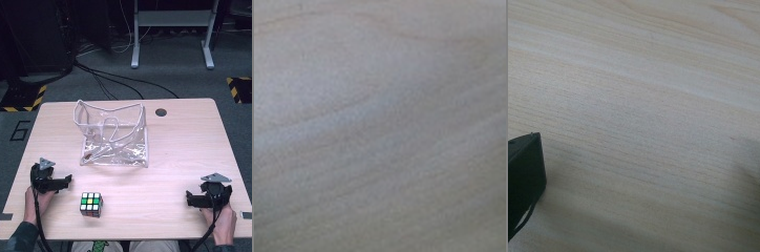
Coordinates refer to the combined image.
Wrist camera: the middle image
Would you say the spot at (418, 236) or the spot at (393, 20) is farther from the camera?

spot at (393, 20)

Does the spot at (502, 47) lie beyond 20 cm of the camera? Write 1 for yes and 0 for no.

0

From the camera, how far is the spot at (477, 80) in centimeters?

11

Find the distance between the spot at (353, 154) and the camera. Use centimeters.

10

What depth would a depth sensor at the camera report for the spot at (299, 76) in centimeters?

11

